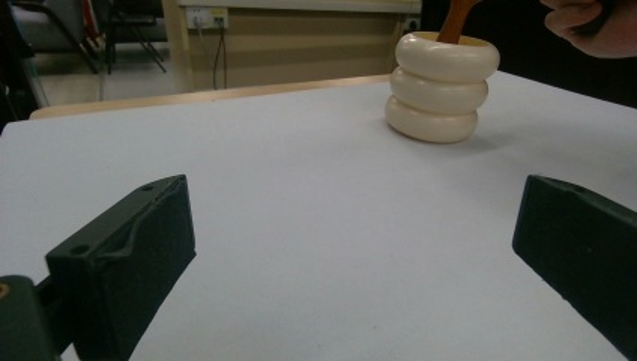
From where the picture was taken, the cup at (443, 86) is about 31.8 centimetres away.
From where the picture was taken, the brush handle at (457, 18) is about 32.3 centimetres away.
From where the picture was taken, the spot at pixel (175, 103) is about 43.8 centimetres away.
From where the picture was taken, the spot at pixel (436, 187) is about 27.8 centimetres away.
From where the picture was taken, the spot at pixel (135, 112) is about 36.6 centimetres away.
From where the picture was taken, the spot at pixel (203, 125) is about 35.0 centimetres away.
